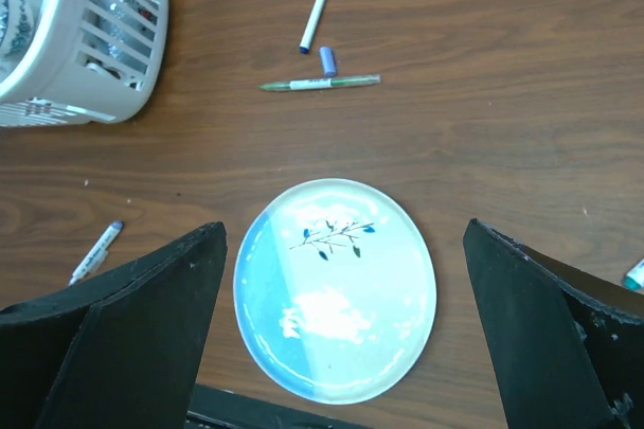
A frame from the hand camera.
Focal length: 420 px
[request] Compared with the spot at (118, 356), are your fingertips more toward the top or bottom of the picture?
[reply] Top
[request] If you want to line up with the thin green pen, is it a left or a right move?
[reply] left
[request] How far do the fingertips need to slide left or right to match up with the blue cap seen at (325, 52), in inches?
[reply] left: 0.9
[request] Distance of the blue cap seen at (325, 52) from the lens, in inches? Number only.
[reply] 17.6
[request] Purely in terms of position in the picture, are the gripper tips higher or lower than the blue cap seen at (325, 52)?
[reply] Lower
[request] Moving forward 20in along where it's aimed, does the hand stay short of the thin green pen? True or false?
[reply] False
